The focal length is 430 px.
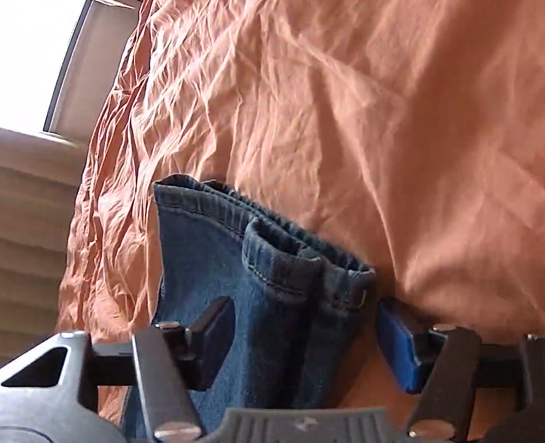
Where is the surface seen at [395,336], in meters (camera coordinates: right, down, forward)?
(0.031, 0.030, 0.106)

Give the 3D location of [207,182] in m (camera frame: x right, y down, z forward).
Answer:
(-0.040, -0.024, 0.265)

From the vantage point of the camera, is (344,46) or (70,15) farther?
(70,15)

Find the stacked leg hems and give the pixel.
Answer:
(266, 277)

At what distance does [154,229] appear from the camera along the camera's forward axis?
0.354 metres

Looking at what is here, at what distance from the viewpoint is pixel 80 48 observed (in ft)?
4.876

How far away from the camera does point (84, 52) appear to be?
4.918 feet

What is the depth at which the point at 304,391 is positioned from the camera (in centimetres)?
15.9

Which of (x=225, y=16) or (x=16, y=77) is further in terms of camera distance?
(x=16, y=77)

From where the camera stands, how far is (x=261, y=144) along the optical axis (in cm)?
22.6

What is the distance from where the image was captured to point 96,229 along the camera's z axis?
2.093 ft

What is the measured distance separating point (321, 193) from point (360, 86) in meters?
0.046

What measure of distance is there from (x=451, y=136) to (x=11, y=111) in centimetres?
185.5

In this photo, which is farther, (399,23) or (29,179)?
(29,179)

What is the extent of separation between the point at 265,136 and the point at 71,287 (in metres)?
0.765

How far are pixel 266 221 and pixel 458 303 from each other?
9.7cm

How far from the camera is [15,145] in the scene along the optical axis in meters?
1.366

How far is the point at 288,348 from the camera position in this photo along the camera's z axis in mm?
160
